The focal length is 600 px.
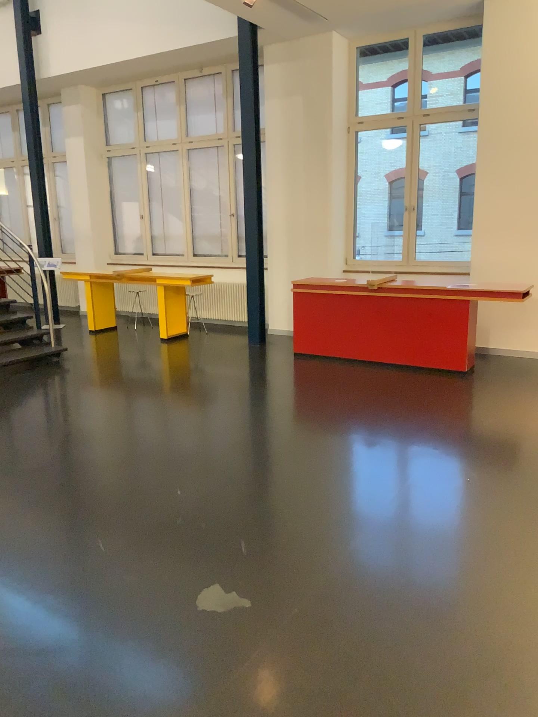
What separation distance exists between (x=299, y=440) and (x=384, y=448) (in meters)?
0.62

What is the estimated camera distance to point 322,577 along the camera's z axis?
2666 mm

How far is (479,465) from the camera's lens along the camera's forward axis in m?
3.80

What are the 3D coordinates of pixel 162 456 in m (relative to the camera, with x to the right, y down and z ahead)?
(-0.72, 0.73, 4.09)

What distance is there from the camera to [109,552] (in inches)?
114

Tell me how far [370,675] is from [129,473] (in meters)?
2.16

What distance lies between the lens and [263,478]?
372 centimetres

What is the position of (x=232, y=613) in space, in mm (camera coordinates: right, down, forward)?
(-144, 1073, 2432)

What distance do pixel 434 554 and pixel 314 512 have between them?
0.71m

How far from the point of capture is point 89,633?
2.32 m

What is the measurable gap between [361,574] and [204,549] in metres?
0.77

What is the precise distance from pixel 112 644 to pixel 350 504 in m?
1.54

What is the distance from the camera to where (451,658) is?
7.09ft

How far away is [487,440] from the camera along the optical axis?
165 inches

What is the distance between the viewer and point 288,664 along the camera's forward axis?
7.01 feet

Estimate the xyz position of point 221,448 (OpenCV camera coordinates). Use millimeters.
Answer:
(-330, 692, 4230)

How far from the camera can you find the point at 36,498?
11.4 ft
